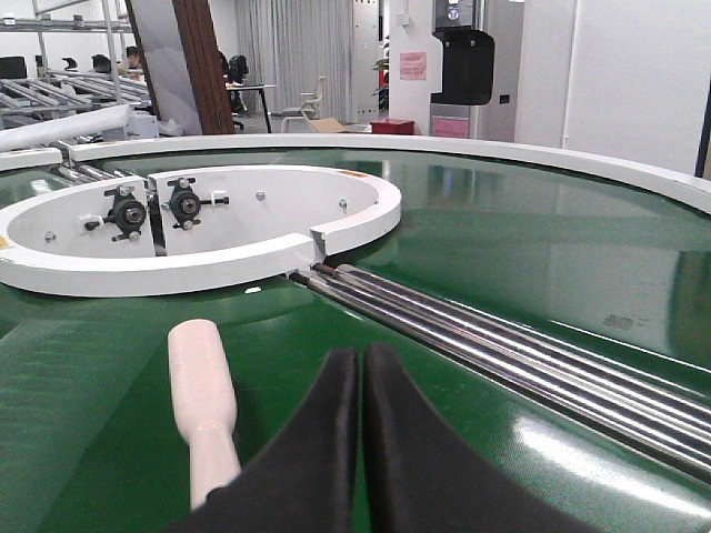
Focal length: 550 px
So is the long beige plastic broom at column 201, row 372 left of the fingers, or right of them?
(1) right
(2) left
(2)
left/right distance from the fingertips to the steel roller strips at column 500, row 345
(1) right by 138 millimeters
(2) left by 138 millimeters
(1)
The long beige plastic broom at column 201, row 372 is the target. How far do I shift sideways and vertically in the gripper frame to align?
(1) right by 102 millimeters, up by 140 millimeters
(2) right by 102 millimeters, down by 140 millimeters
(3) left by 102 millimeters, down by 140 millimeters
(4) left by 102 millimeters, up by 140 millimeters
(3)
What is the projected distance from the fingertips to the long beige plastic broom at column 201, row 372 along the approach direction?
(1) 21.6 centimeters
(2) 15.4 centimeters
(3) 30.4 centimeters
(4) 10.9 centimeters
(1)
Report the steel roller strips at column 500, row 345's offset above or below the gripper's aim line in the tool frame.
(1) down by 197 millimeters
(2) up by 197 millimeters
(1)
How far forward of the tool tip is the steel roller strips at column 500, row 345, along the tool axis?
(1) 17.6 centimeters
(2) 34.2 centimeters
(2)
